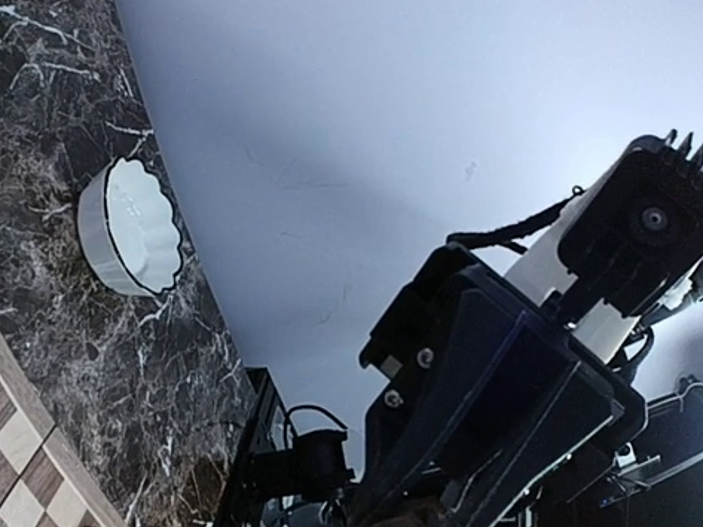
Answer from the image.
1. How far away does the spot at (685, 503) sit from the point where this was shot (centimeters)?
288.5
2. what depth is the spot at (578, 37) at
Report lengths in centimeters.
63.4
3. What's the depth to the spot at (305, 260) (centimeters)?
75.9
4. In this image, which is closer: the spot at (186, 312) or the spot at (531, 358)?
spot at (531, 358)
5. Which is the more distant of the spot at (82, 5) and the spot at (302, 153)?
spot at (302, 153)
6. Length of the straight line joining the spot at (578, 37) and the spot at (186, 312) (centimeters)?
65.3
